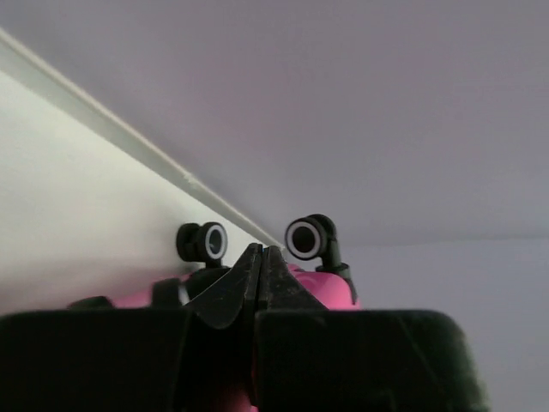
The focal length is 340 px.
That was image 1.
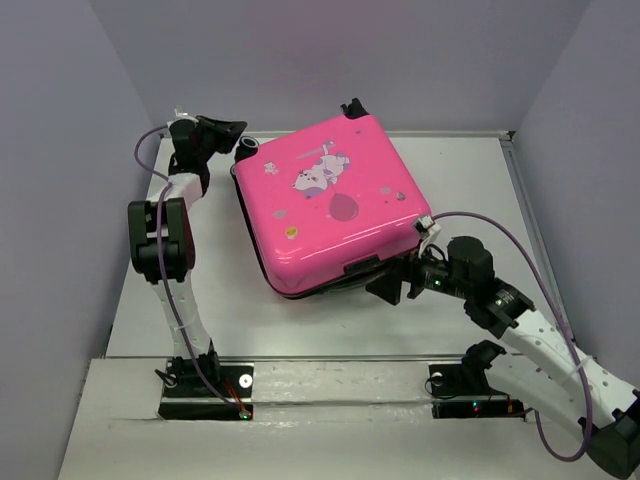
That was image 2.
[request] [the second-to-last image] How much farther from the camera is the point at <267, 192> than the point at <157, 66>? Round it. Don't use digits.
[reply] Twenty-eight centimetres
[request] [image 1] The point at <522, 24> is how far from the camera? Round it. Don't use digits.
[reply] Twenty-three centimetres
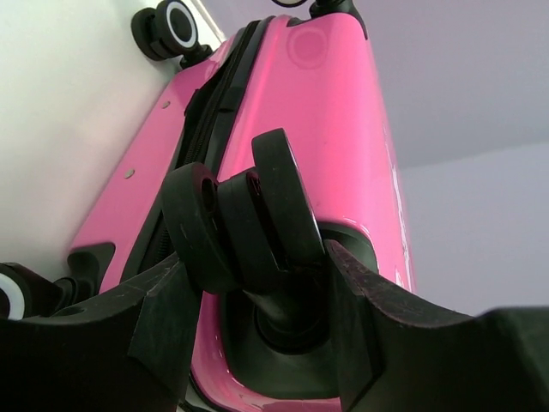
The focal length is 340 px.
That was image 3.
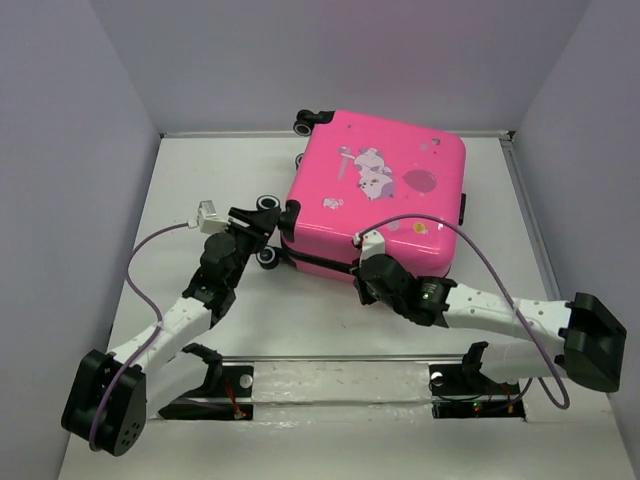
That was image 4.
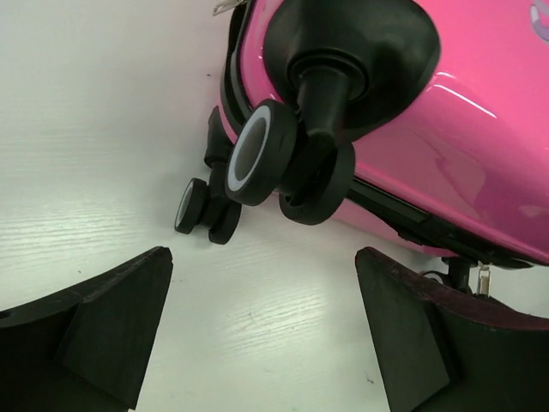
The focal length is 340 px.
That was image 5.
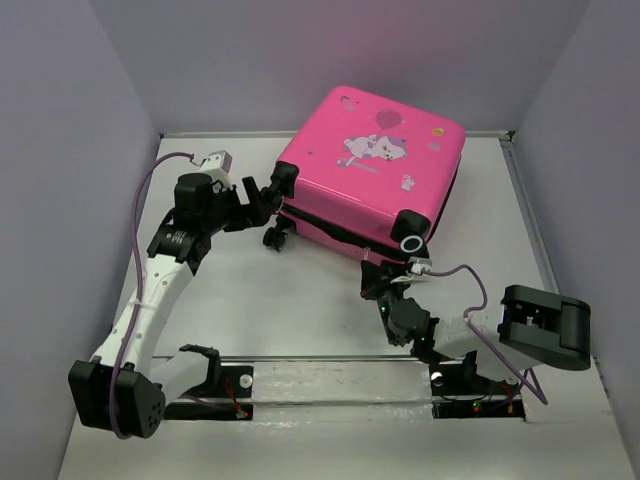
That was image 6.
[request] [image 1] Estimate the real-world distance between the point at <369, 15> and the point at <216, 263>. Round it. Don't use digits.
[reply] Thirty-two centimetres
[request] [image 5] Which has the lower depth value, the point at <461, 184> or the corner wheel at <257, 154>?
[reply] The corner wheel at <257, 154>
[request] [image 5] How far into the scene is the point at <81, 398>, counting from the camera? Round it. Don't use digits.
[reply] Eight centimetres
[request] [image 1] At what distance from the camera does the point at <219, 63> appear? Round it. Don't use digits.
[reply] Twenty-eight centimetres
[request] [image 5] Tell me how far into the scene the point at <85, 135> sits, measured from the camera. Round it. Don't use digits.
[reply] Thirty-one centimetres
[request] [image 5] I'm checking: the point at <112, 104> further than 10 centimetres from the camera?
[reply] Yes
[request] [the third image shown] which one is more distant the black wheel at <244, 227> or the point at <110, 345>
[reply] The black wheel at <244, 227>
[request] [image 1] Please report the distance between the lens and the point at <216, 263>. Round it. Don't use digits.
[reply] Forty-four centimetres
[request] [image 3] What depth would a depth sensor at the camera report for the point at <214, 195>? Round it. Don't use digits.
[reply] Thirteen centimetres
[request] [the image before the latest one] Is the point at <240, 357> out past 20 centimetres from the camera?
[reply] Yes
